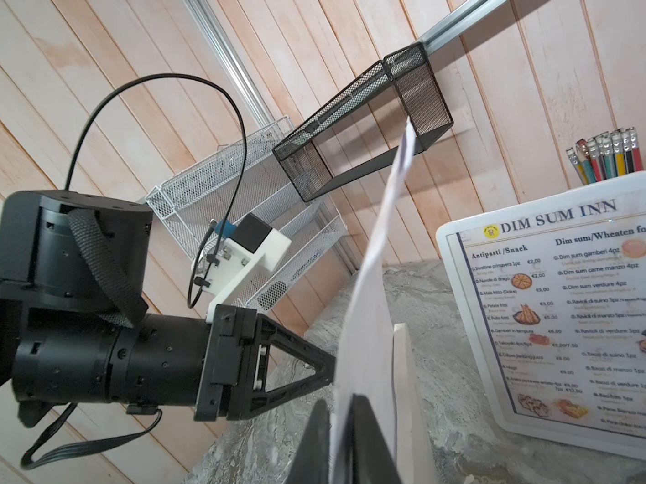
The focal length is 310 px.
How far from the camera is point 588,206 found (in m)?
0.217

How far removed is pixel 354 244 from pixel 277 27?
0.532 m

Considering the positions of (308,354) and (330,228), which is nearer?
(308,354)

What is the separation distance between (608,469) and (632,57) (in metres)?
0.441

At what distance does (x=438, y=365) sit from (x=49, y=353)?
0.438 metres

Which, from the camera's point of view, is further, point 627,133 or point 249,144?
point 249,144

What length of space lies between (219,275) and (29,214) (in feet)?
0.381

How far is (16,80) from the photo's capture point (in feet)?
1.948

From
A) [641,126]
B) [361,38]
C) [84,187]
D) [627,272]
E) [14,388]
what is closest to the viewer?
[14,388]

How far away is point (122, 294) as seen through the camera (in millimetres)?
187

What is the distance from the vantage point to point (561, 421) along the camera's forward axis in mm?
278

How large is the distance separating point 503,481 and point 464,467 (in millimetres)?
41

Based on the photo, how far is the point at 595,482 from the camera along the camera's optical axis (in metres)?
0.248

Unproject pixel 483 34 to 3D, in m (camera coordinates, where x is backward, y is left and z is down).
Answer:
(-0.451, -0.247, -0.296)

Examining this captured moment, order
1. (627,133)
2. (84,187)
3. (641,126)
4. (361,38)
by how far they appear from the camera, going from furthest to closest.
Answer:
1. (84,187)
2. (361,38)
3. (641,126)
4. (627,133)

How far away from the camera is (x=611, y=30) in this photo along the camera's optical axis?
1.181 feet

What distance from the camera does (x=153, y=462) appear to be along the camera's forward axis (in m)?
0.619

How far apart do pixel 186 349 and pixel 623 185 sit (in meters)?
0.319

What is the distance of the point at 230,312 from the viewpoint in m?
0.210

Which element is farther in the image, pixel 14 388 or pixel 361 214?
pixel 361 214

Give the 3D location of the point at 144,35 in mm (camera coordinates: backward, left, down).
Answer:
(-719, 399, -435)

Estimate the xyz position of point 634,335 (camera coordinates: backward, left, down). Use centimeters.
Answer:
(-22.0, -24.1, 6.8)

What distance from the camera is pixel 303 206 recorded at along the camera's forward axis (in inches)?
29.65
